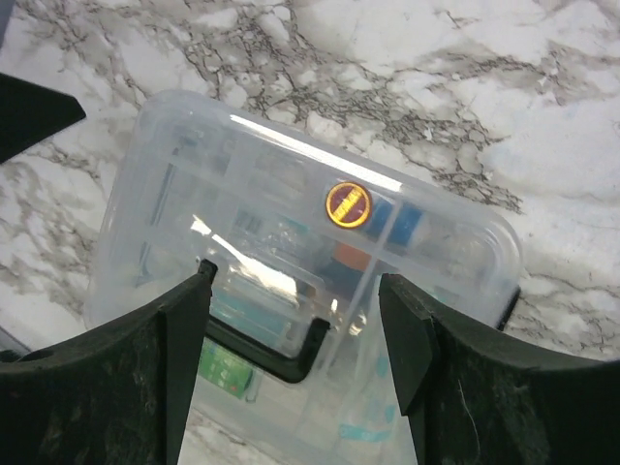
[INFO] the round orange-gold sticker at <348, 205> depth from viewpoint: 19.1cm
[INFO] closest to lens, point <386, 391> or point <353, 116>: point <386, 391>
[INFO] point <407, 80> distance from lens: 30.0cm
